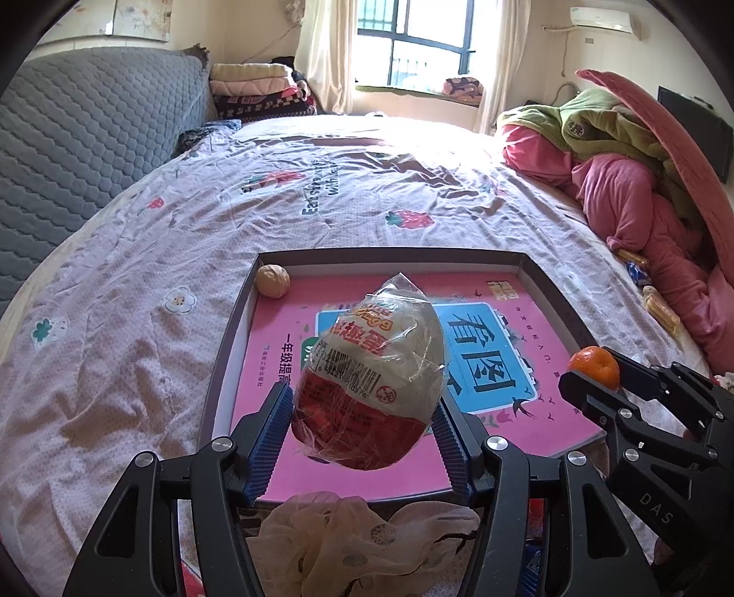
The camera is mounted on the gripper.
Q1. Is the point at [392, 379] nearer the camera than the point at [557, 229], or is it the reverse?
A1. The point at [392, 379].

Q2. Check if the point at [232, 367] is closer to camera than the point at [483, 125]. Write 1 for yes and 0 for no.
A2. 1

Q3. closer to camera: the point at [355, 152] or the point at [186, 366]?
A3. The point at [186, 366].

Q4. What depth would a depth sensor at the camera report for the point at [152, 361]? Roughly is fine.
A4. ~19 centimeters.

